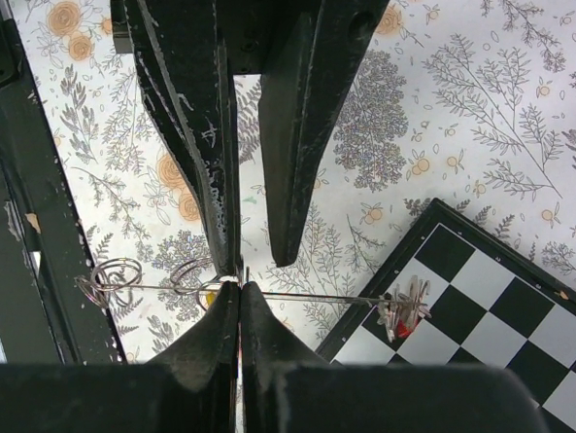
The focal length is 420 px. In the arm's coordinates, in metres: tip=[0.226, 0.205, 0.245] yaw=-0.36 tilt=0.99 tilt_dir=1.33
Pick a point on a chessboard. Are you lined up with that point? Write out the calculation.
Chessboard: at (512, 321)
Going straight down, the gripper lands at: (292, 284)
Gap right in the image ~ 0.175 m
Gap up in the image ~ -0.030 m
Image right, in the arm's axes = (cos(yaw), sin(yaw)) = (cos(-0.36), sin(-0.36)) = (0.936, -0.352)
Image up, in the arm's axes = (-sin(yaw), cos(yaw)) = (0.352, 0.936)
Move = gap right * image right + gap up * image up = 0.175 * (0.936, -0.352) + (-0.030) * (0.352, 0.936) = (0.153, -0.090) m
Target = tip + move = (0.226, 0.205) + (0.153, -0.090) = (0.379, 0.115) m
Length of the move = sqrt(0.153**2 + (-0.090)**2) = 0.178 m
Lined up (within 0.02 m)? 0.178 >= 0.02, so no
